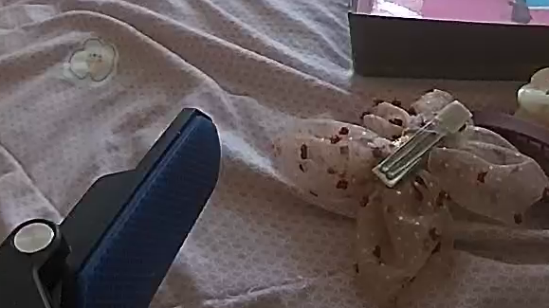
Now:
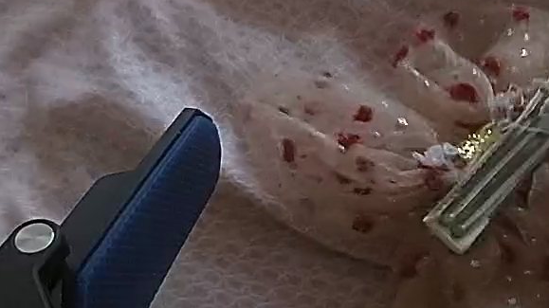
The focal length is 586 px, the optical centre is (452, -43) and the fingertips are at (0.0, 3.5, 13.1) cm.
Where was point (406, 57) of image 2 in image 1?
[368, 113]
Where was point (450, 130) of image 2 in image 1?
[388, 136]
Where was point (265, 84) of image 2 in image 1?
[288, 133]
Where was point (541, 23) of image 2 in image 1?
[441, 92]
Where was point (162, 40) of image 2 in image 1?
[227, 114]
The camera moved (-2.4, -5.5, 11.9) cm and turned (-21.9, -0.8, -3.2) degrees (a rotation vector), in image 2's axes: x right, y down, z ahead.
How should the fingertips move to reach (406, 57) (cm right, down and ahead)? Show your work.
Same point in image 1: (368, 113)
Lens distortion: small
Corrected for the turn = (368, 113) rotated by (21.9, 0.8, 3.2) degrees = (376, -119)
Shift in y = -119 - 57 = -176 px
Pixels from centre = -119 - (-43) = -76 px
Depth = (focal length · move down - pixels from centre · move ahead) / shift = (586 · (-5.5) - (-76) · 11.9) / (-176) = (-3223 - (-904.4)) / (-176) = -2318.6 / (-176) = 13.2 cm
Right of the camera = (x - centre x) · depth / focal length = (406 - 452) · 13.2 / 586 = -1.0 cm
Down from the camera = (y - centre y) · depth / focal length = (57 - (-43)) · 13.2 / 586 = 2.3 cm
Offset = (right, down, depth) - fingertips = (-1.0, 2.3, 13.2) - (0.0, 3.5, 13.1) = (-1.0, -1.2, 0.1) cm
Between the fingers? maybe
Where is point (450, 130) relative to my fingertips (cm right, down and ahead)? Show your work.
Same point in image 1: (388, 136)
Lens distortion: small
Corrected for the turn = (388, 136) rotated by (21.9, 0.8, 3.2) degrees = (395, -97)
Shift in y = -97 - 130 = -227 px
Pixels from centre = -97 - (-43) = -54 px
Depth = (focal length · move down - pixels from centre · move ahead) / shift = (586 · (-5.5) - (-54) · 11.9) / (-227) = (-3223 - (-642.6)) / (-227) = -2580.4 / (-227) = 11.4 cm
Right of the camera = (x - centre x) · depth / focal length = (450 - 452) · 11.4 / 586 = 0.0 cm
Down from the camera = (y - centre y) · depth / focal length = (130 - (-43)) · 11.4 / 586 = 3.4 cm
Offset = (right, down, depth) - fingertips = (0.0, 3.4, 11.4) - (0.0, 3.5, 13.1) = (0.0, -0.1, -1.7) cm
Between the fingers? yes
